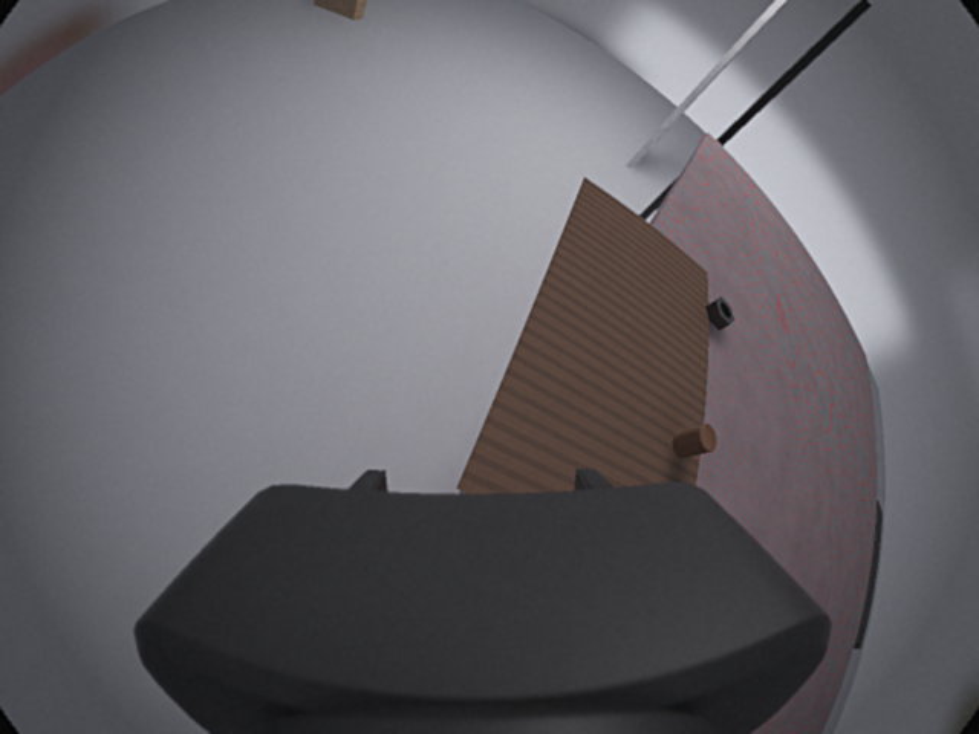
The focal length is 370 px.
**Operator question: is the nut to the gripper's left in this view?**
Nope.

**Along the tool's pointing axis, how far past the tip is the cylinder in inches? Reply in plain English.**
Approximately 6.3 inches.

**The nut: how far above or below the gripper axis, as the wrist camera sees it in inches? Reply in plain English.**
Target offset 2.0 inches up.

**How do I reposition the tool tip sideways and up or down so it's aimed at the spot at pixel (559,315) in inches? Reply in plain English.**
Adjust 2.8 inches to the right and 1.9 inches up.

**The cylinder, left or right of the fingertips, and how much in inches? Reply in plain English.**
From here, 7.9 inches to the right.

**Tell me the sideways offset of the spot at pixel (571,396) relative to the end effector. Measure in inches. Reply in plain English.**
It comes to 3.0 inches to the right.

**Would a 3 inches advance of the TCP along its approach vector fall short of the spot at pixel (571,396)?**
Yep.

